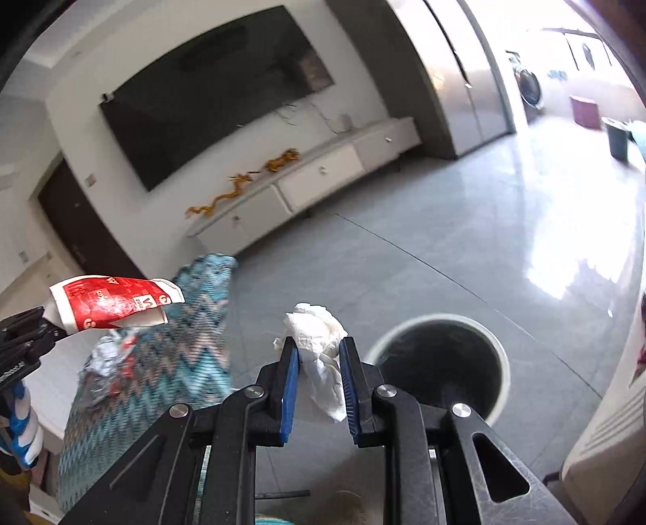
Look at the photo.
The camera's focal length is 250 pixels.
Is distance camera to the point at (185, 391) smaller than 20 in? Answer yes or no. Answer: Yes.
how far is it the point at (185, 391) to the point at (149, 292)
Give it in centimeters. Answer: 12.8 cm
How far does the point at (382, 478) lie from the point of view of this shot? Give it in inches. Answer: It's about 16.8 in away.
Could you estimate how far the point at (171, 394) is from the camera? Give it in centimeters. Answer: The point at (171, 394) sits about 24.3 cm away.
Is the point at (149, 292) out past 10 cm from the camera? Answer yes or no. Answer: Yes.
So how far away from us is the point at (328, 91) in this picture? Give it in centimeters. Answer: It's about 150.8 cm away.
